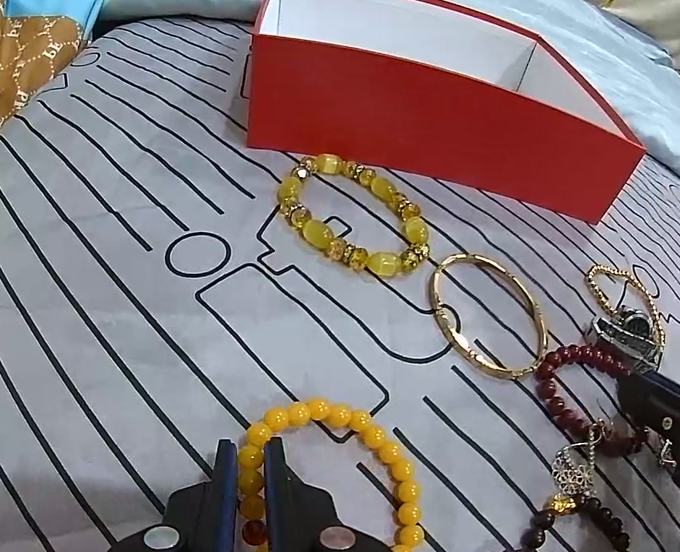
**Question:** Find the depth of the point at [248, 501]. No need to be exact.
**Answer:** 11 cm.

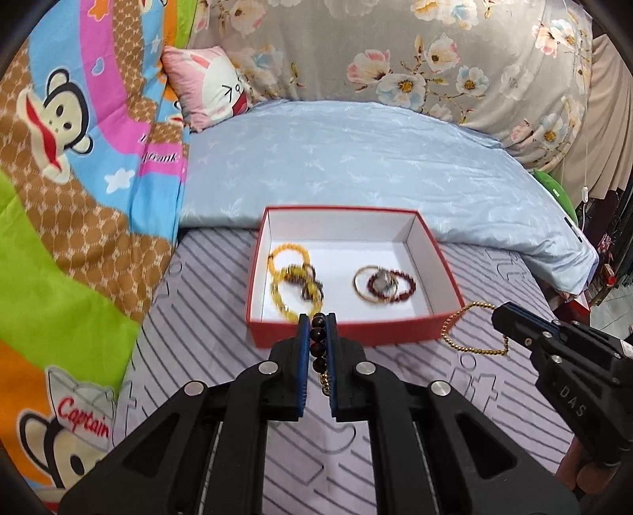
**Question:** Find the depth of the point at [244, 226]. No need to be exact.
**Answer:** 38 cm.

